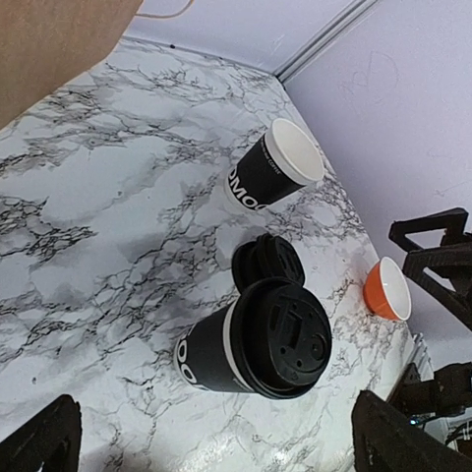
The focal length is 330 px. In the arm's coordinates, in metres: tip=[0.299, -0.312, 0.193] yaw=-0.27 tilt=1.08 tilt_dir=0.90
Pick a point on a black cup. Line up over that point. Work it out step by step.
Black cup: at (264, 344)
Spot straight below the gripper: (76, 406)
Gap right in the image ≈ 0.080 m
Gap up in the image ≈ 0.043 m
Image right, in the arm's axes = (cos(yaw), sin(yaw)) = (cos(-0.27), sin(-0.27)) = (0.964, -0.267)
Image up, in the arm's axes = (-sin(yaw), cos(yaw)) = (0.267, 0.964)
Move = gap right × image right + gap up × image up = 0.080 × (0.964, -0.267) + 0.043 × (0.267, 0.964) = (0.089, 0.020) m
Goal = tip + move = (0.299, -0.312) + (0.089, 0.020) = (0.388, -0.292) m
Length of the move = √(0.089² + 0.020²) = 0.091 m
Lined up already (within 0.02 m)? 0.091 ≥ 0.02, so no
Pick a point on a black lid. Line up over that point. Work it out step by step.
Black lid: at (266, 258)
Spot straight below the gripper: (76, 406)
Gap right in the image ≈ 0.181 m
Gap up in the image ≈ 0.168 m
Image right, in the arm's axes = (cos(yaw), sin(yaw)) = (cos(-0.27), sin(-0.27)) = (0.964, -0.267)
Image up, in the arm's axes = (-sin(yaw), cos(yaw)) = (0.267, 0.964)
Move = gap right × image right + gap up × image up = 0.181 × (0.964, -0.267) + 0.168 × (0.267, 0.964) = (0.219, 0.114) m
Goal = tip + move = (0.299, -0.312) + (0.219, 0.114) = (0.518, -0.198) m
Length of the move = √(0.219² + 0.114²) = 0.247 m
Lined up already (within 0.02 m)? 0.247 ≥ 0.02, so no
